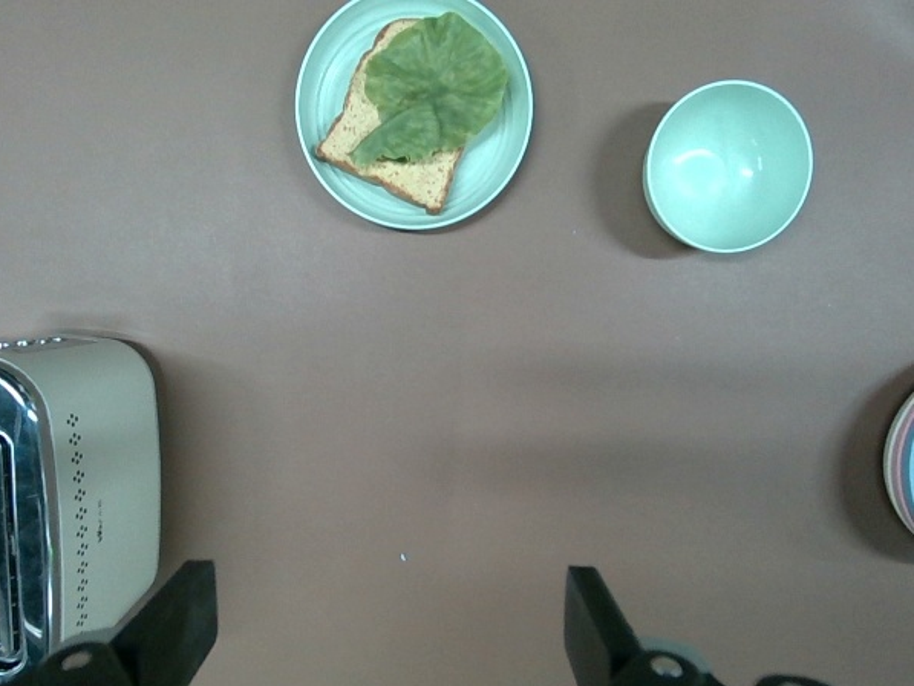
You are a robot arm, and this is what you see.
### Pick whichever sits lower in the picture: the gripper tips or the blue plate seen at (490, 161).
the gripper tips

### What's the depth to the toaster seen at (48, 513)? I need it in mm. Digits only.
379

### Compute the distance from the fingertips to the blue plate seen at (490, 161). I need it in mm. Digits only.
428

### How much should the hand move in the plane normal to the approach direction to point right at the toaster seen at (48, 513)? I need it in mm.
left by 236, down by 47

